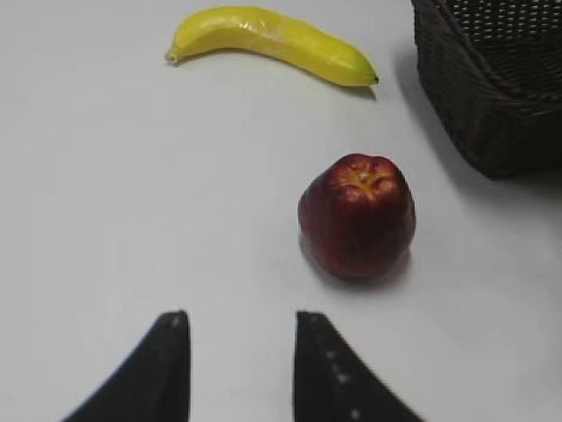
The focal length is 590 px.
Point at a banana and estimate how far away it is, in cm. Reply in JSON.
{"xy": [273, 37], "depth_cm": 50.8}
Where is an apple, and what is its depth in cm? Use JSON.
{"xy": [355, 217], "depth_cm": 33.3}
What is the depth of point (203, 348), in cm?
35.3
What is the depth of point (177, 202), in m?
0.425
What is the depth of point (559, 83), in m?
0.483
